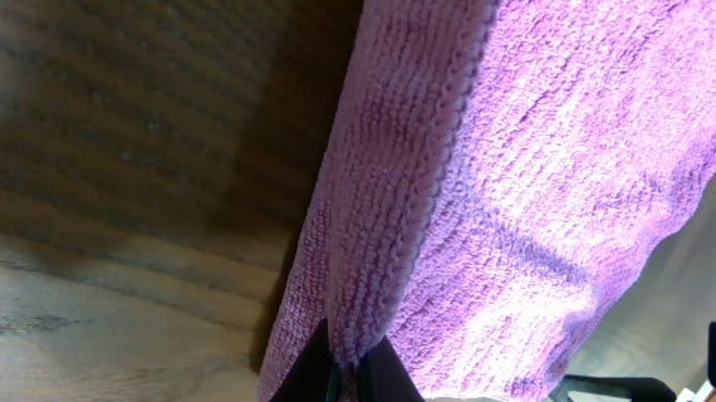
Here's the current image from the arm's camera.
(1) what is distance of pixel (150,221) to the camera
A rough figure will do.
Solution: 9 cm
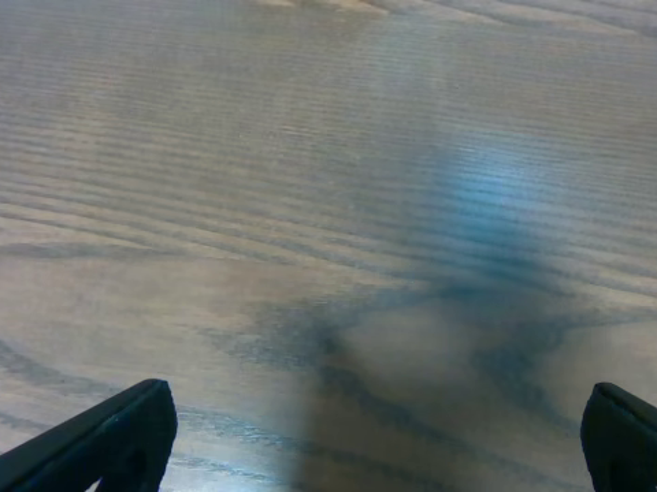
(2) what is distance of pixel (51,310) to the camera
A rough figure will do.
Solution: 22 cm
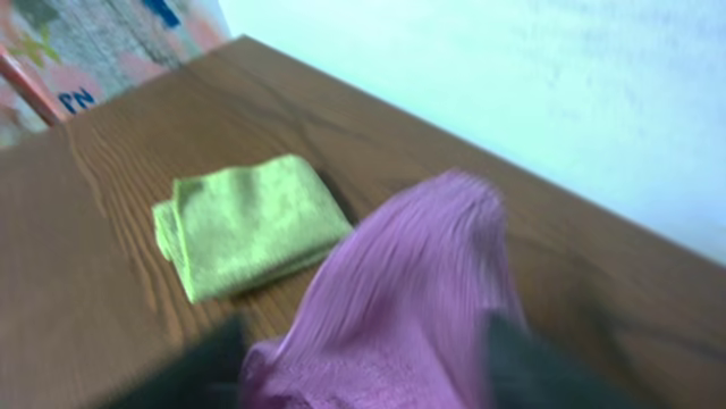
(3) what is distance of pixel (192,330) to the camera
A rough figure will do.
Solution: 31 cm
